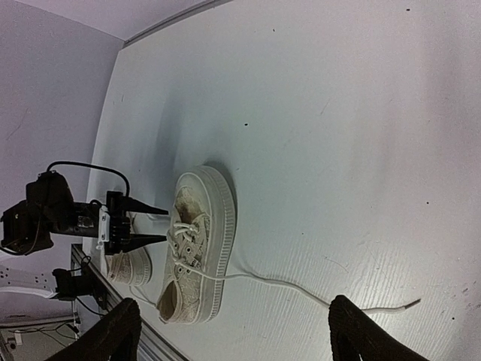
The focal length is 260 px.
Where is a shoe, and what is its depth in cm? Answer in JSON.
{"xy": [201, 232], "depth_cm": 34.8}
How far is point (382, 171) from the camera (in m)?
0.251
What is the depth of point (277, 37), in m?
0.353
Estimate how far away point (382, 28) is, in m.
0.251
